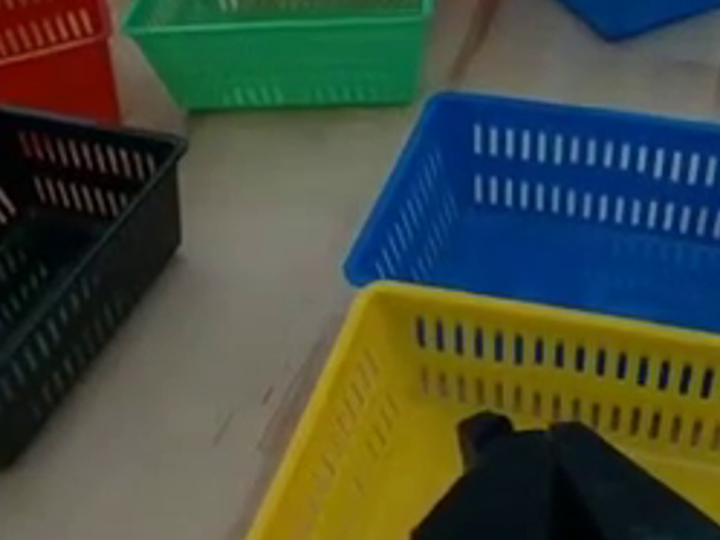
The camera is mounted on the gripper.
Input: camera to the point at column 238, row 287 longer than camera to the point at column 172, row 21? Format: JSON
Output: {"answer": false}
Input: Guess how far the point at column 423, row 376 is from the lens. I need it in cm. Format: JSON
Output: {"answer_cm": 34.0}
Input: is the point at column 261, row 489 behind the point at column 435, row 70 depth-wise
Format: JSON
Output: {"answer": false}
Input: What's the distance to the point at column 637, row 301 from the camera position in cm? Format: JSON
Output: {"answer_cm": 38.3}
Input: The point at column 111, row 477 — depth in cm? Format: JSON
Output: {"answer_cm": 36.3}
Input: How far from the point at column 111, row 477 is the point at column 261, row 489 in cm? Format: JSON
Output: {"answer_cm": 5.9}
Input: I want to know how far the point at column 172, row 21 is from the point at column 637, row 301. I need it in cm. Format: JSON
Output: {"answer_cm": 32.3}
